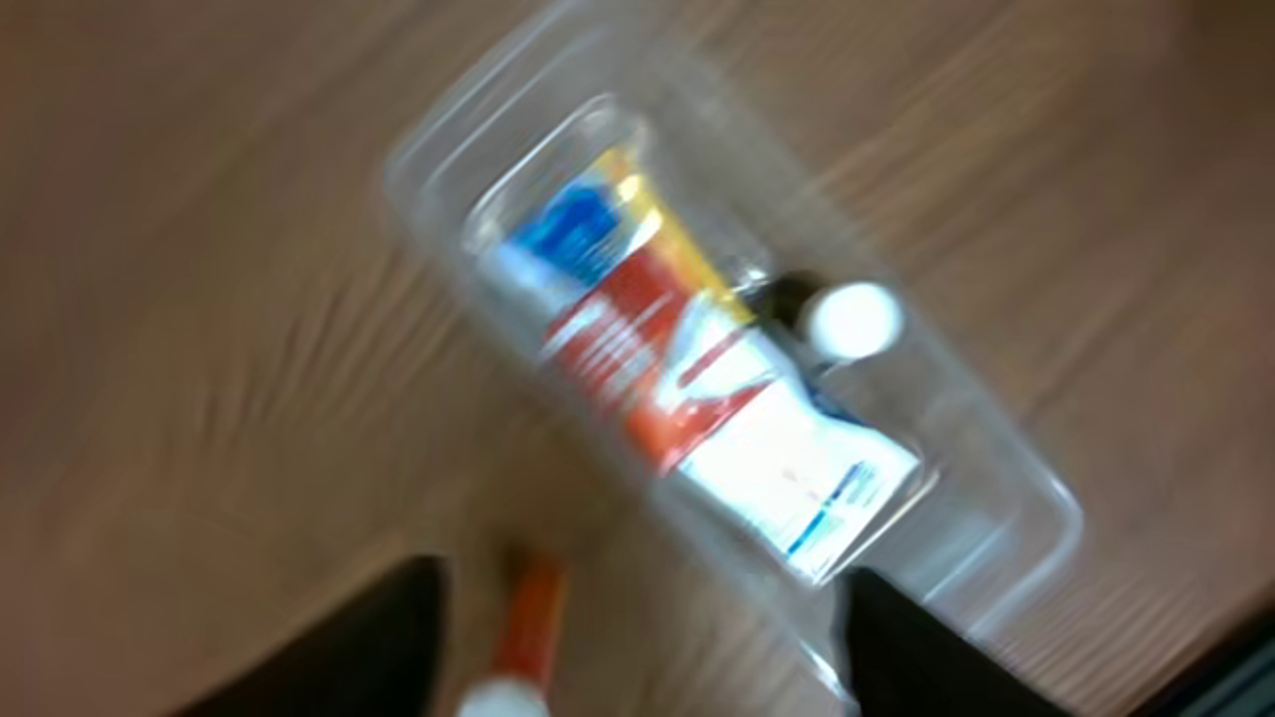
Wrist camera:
Measured across, the white round cap seen at (x=851, y=317) comes to 3.8cm.
Judging by eye, the white round cap seen at (x=851, y=317) is 25.2cm from the camera.
